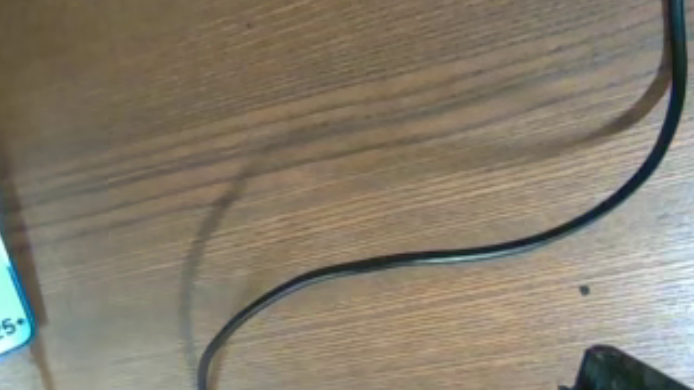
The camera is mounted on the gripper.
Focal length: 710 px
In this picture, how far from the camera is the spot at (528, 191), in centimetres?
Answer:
29.6
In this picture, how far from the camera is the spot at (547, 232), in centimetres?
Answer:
30.0
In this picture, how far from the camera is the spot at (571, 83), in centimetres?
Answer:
28.0
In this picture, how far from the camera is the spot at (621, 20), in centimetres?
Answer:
27.0
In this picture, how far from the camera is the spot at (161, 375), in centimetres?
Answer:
35.0
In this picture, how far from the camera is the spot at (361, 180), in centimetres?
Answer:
30.3
